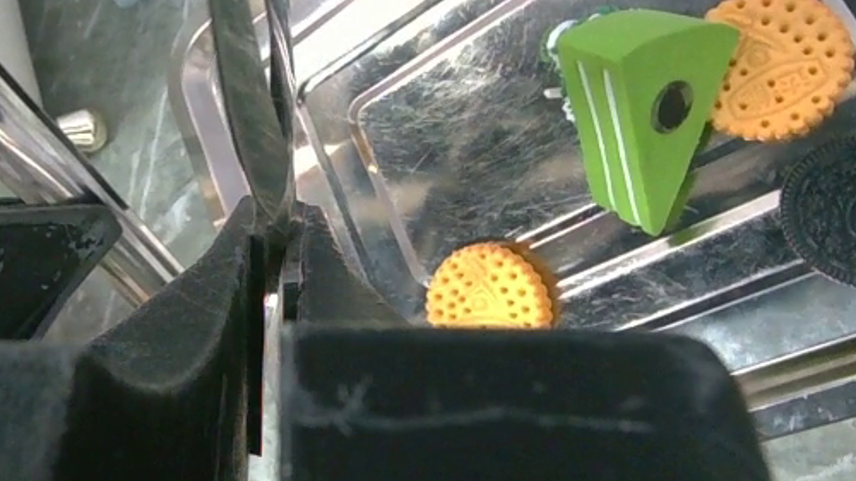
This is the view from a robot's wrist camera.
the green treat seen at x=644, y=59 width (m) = 0.04
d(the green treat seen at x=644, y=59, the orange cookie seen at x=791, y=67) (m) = 0.05
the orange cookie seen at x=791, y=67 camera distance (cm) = 23
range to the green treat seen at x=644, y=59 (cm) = 22
